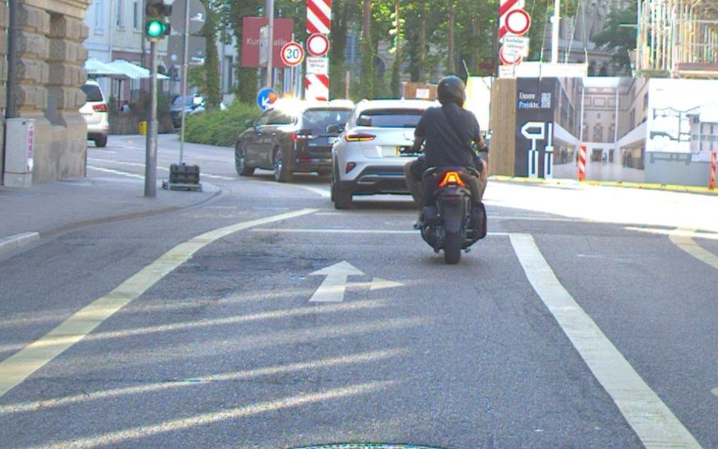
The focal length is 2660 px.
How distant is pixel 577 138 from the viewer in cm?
5089

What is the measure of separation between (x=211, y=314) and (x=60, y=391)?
494cm

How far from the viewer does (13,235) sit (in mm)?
27115

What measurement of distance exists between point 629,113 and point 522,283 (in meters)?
28.0

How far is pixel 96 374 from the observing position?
1481 cm

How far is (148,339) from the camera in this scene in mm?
16911

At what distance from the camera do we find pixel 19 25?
3836 centimetres

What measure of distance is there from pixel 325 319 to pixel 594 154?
32628 mm

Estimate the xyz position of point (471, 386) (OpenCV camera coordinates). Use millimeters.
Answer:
(595, 851, 14110)

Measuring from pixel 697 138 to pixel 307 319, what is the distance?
31.1 m

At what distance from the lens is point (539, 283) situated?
22205 mm

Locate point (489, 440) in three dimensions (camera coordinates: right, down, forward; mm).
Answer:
(577, 951, 11829)

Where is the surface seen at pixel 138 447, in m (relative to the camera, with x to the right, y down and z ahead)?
(-0.96, 0.96, 11.68)

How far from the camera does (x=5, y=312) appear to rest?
18655mm

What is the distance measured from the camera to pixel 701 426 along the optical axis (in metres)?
12.6

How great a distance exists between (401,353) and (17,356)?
89.3 inches

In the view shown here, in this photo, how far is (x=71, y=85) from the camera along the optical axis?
1739 inches
